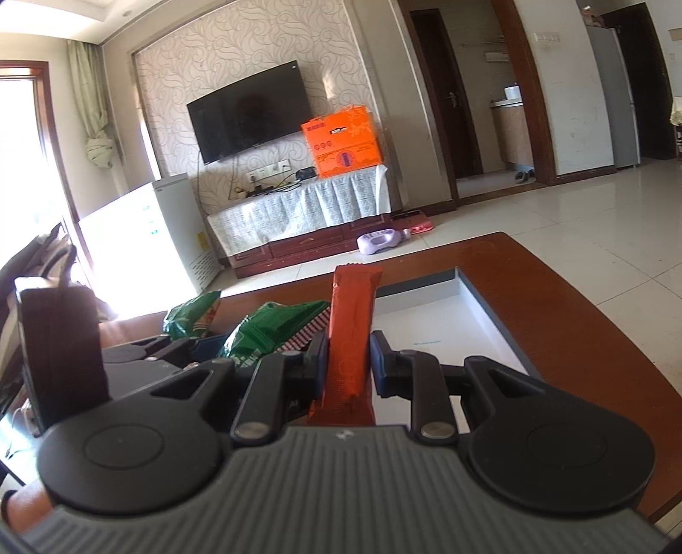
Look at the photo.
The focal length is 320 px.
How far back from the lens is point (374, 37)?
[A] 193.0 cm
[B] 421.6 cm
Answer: [A] 193.0 cm
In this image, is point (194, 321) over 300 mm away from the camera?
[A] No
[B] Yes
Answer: [B] Yes
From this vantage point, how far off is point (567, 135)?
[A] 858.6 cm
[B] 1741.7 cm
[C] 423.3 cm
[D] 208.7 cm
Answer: [D] 208.7 cm
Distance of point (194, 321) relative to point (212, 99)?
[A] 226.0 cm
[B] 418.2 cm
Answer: [A] 226.0 cm
